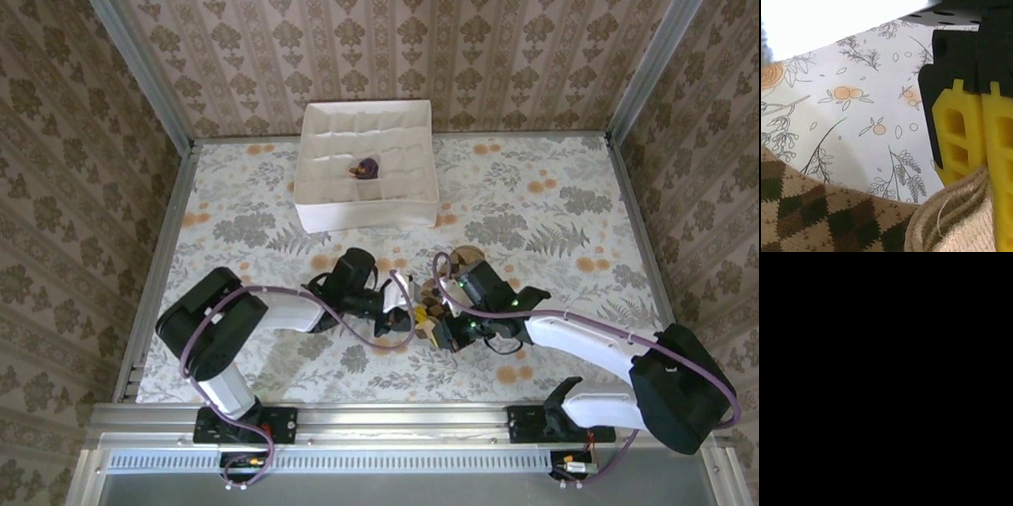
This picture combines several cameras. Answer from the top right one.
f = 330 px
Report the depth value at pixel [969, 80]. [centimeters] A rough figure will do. It's about 9 cm away.
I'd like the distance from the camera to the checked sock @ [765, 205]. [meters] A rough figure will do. Roughly 0.16 m from the viewpoint.
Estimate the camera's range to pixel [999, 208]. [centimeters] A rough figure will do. Roughly 10 cm from the viewpoint.
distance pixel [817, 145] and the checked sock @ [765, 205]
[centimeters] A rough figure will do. About 5 cm.
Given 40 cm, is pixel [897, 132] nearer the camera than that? yes
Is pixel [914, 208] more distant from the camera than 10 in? no
